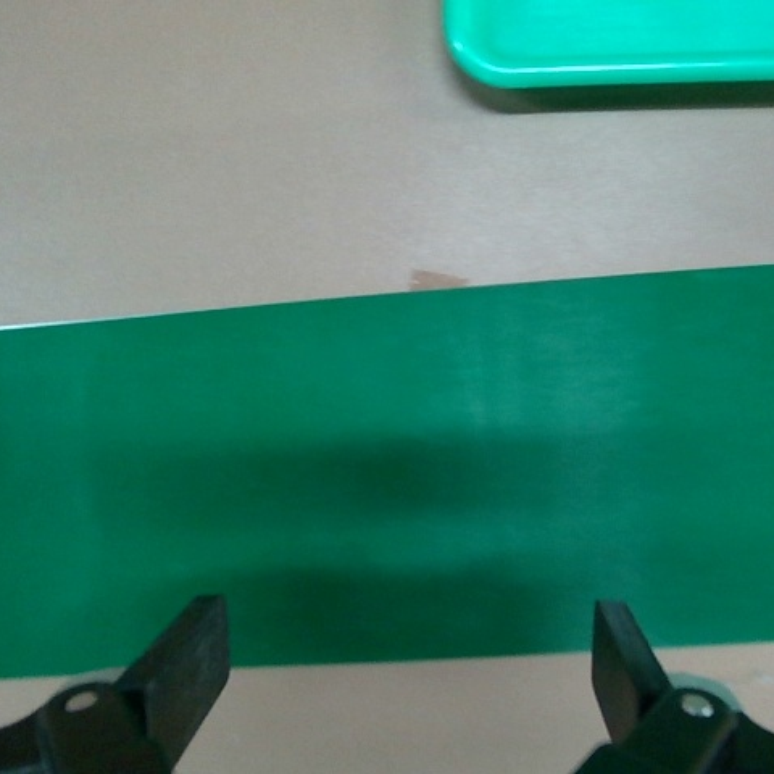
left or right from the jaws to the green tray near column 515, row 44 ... right
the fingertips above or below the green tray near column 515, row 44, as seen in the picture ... below
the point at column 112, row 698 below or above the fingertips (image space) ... below
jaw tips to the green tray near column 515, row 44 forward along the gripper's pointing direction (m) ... 0.155
